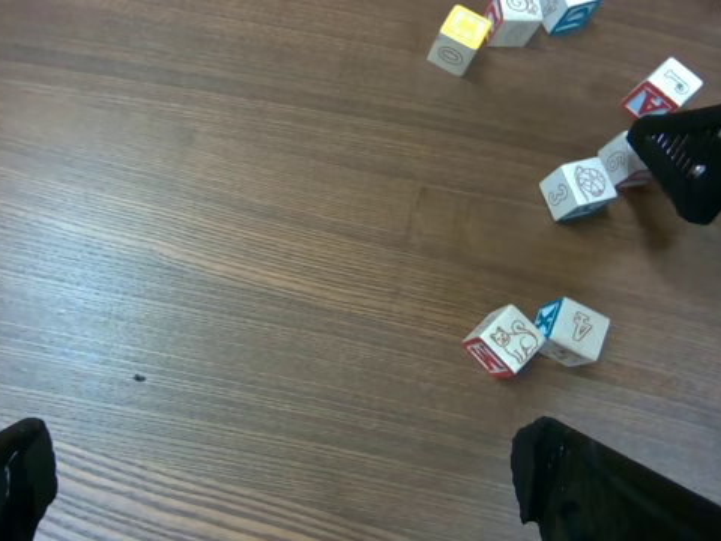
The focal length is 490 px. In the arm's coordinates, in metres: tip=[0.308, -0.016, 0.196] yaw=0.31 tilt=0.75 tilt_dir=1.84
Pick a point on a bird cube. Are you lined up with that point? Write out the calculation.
Bird cube: pixel (503, 343)
Where the gripper would land if lowered vertically: (273, 429)
Gap right in the picture ≈ 0.134 m
Gap up in the picture ≈ 0.050 m
Picture right, in the arm's axes = (cos(yaw), sin(yaw)) = (cos(0.31), sin(0.31)) = (0.952, 0.305)
Picture up, in the arm's axes = (-sin(yaw), cos(yaw)) = (-0.305, 0.952)
Move = gap right × picture right + gap up × picture up = 0.134 × (0.952, 0.305) + 0.050 × (-0.305, 0.952) = (0.112, 0.088) m
Target = tip + move = (0.308, -0.016) + (0.112, 0.088) = (0.420, 0.072) m
Distance to move = √(0.112² + 0.088²) = 0.142 m
Lined up (within 0.02 m)? 0.142 ≥ 0.02, so no
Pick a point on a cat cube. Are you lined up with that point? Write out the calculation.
Cat cube: pixel (466, 27)
Where the gripper would land if lowered vertically: (273, 429)
Gap right in the picture ≈ 0.131 m
Gap up in the picture ≈ 0.274 m
Picture right, in the arm's axes = (cos(yaw), sin(yaw)) = (cos(0.31), sin(0.31)) = (0.952, 0.305)
Picture up, in the arm's axes = (-sin(yaw), cos(yaw)) = (-0.305, 0.952)
Move = gap right × picture right + gap up × picture up = 0.131 × (0.952, 0.305) + 0.274 × (-0.305, 0.952) = (0.041, 0.301) m
Target = tip + move = (0.308, -0.016) + (0.041, 0.301) = (0.349, 0.285) m
Distance to move = √(0.041² + 0.301²) = 0.304 m
Lined up (within 0.02 m)? 0.304 ≥ 0.02, so no
